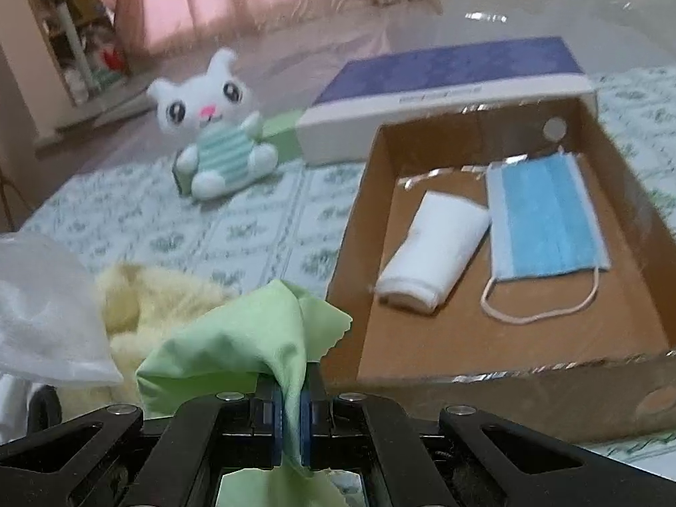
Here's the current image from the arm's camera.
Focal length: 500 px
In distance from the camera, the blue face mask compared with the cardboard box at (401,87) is closer.
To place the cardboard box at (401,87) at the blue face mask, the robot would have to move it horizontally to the right in the image.
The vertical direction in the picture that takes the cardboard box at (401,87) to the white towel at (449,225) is down.
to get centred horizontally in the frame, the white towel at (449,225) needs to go left.
